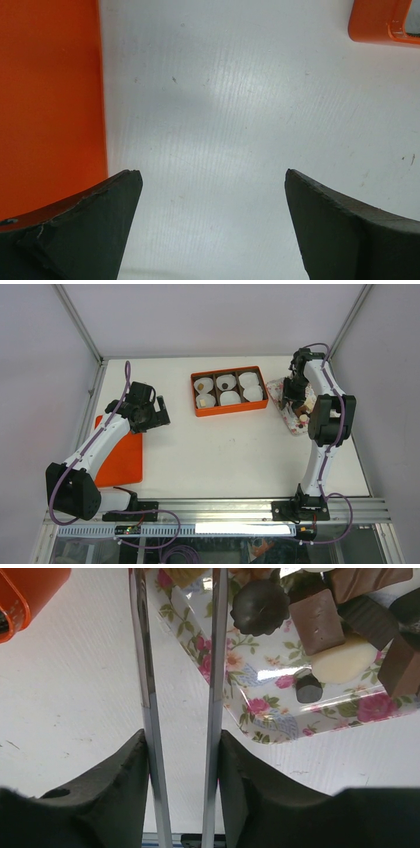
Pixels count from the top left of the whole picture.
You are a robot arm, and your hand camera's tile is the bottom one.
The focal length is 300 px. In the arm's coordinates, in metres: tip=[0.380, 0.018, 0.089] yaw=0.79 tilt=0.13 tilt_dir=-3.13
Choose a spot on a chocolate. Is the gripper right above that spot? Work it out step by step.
Chocolate: pixel (316, 617)
Spot straight below the gripper: (192, 664)
Gap right in the picture ≈ 0.064 m
Gap up in the picture ≈ 0.038 m
Picture right, in the arm's axes = (cos(yaw), sin(yaw)) = (cos(0.79), sin(0.79)) = (0.704, 0.710)
Picture up, in the arm's axes = (-sin(yaw), cos(yaw)) = (-0.710, 0.704)
Move = gap right * picture right + gap up * picture up = 0.064 * (0.704, 0.710) + 0.038 * (-0.710, 0.704) = (0.018, 0.072) m
New position = tip + move = (0.380, 0.018) + (0.018, 0.072) = (0.398, 0.090) m
Length of the move = sqrt(0.018^2 + 0.072^2) = 0.074 m
Lined up (within 0.02 m)? 0.074 >= 0.02, so no
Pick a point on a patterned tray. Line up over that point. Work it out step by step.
Patterned tray: pixel (281, 718)
Spot straight below the gripper: (192, 664)
Gap right in the picture ≈ 0.069 m
Gap up in the picture ≈ -0.061 m
Picture right, in the arm's axes = (cos(yaw), sin(yaw)) = (cos(0.79), sin(0.79)) = (0.704, 0.710)
Picture up, in the arm's axes = (-sin(yaw), cos(yaw)) = (-0.710, 0.704)
Move = gap right * picture right + gap up * picture up = 0.069 * (0.704, 0.710) + (-0.061) * (-0.710, 0.704) = (0.092, 0.006) m
New position = tip + move = (0.380, 0.018) + (0.092, 0.006) = (0.472, 0.024) m
Length of the move = sqrt(0.092^2 + 0.006^2) = 0.092 m
Already lined up (within 0.02 m)? 0.092 >= 0.02, so no
